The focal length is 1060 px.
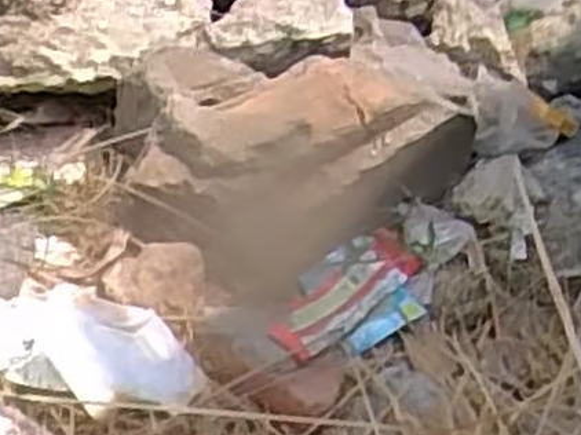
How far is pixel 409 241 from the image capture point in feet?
3.49

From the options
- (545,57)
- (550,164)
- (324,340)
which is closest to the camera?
(324,340)

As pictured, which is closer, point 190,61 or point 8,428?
point 8,428

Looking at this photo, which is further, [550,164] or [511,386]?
[550,164]

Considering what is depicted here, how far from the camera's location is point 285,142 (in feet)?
3.28

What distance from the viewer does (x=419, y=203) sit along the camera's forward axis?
1.09 metres

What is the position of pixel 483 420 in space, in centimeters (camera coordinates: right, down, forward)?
(16.3, 17.2, 92.3)

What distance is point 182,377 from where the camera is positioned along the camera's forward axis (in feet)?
2.98

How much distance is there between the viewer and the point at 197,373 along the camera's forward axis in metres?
0.92

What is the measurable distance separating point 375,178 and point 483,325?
0.17m

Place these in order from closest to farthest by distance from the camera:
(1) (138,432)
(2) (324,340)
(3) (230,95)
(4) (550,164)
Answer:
(1) (138,432), (2) (324,340), (3) (230,95), (4) (550,164)

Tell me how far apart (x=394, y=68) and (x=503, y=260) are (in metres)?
0.30

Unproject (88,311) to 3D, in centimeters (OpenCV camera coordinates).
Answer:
(-17.5, 8.2, 91.8)

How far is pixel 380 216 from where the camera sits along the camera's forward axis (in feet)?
3.49

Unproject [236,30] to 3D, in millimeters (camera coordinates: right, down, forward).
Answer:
(-61, -210, 1178)

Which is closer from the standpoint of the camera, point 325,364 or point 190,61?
point 325,364

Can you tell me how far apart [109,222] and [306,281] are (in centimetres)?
20.3

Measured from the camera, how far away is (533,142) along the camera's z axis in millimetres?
1194

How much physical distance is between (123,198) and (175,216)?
0.201ft

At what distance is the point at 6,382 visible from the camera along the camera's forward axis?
0.90 metres

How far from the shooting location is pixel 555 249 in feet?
3.62

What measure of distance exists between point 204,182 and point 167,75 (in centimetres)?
15.0
